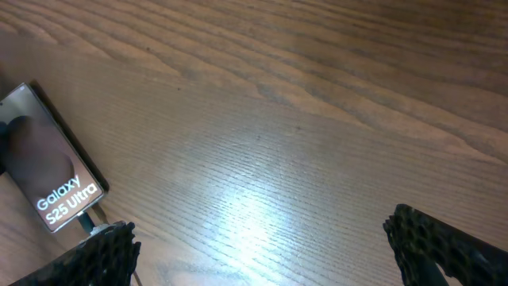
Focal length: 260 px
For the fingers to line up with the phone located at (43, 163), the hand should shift 9.9in to the left.
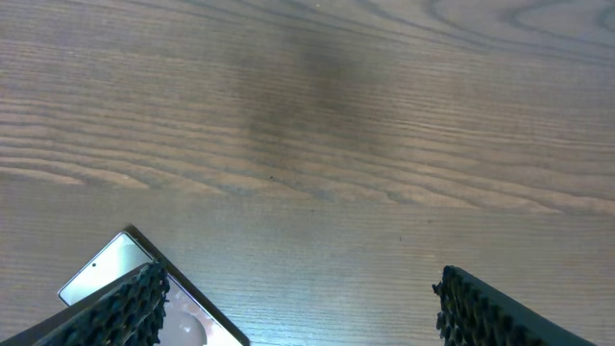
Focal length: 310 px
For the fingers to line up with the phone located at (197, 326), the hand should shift 3.9in to the left.
